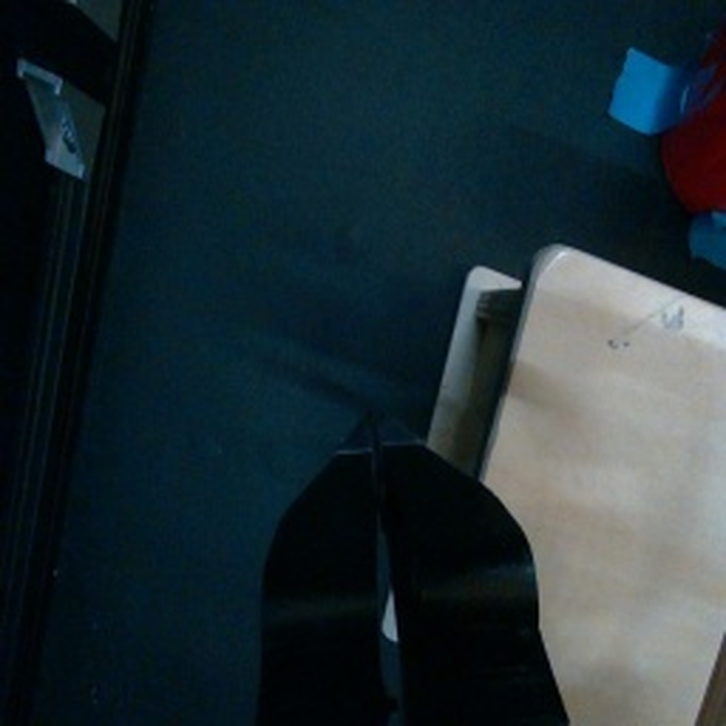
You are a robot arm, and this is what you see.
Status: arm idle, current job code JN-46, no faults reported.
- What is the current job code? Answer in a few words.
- JN-46
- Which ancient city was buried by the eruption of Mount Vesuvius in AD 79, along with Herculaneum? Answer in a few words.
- Pompeii
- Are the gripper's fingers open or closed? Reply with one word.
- Closed
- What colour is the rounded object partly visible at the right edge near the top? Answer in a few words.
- Red
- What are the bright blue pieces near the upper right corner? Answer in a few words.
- Pieces of blue tape
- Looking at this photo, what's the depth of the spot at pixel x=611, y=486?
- 5 inches
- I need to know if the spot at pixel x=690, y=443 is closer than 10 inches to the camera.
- yes
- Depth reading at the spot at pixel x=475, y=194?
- 8 inches
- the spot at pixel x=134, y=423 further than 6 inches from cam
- yes
